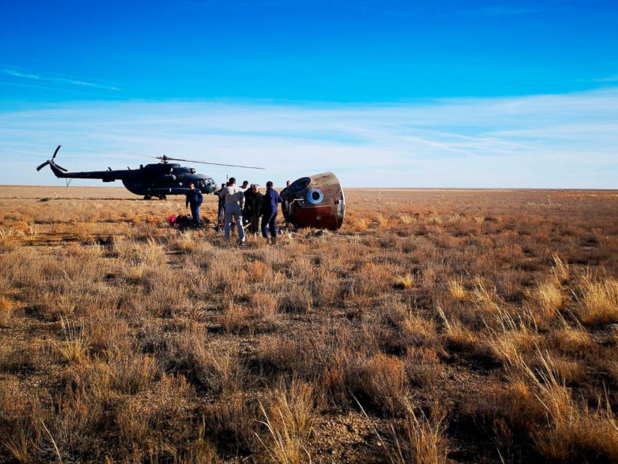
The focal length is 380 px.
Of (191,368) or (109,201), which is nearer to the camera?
(191,368)

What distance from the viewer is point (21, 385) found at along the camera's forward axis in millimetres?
3861

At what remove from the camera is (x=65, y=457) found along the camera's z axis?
2866 mm

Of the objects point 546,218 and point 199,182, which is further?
point 199,182

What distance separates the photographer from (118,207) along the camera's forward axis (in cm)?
3143

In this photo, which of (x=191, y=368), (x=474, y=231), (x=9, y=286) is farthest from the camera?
(x=474, y=231)

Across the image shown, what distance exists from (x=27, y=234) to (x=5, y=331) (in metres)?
12.0

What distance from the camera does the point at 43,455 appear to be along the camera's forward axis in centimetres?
288

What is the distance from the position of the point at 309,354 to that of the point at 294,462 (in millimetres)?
1788

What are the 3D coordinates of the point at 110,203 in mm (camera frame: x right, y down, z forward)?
(-18866, -2682, 36330)

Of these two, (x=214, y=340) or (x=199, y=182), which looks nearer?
(x=214, y=340)

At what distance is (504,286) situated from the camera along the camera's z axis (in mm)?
7659

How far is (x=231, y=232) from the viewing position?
52.1ft

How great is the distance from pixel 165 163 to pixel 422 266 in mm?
31165

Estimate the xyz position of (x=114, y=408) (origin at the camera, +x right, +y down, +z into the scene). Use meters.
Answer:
(-1.76, 1.60, 3.47)

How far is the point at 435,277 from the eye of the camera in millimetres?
8627

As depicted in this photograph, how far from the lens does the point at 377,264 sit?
10259 millimetres

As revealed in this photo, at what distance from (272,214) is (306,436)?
10446 mm

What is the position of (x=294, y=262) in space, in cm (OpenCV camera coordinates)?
(-38, 81, 1025)

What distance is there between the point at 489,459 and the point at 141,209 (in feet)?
101

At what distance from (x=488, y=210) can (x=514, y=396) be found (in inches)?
1297

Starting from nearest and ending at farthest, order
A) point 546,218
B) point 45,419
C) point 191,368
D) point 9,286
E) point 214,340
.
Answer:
1. point 45,419
2. point 191,368
3. point 214,340
4. point 9,286
5. point 546,218

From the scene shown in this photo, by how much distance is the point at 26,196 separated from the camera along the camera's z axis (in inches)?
2013
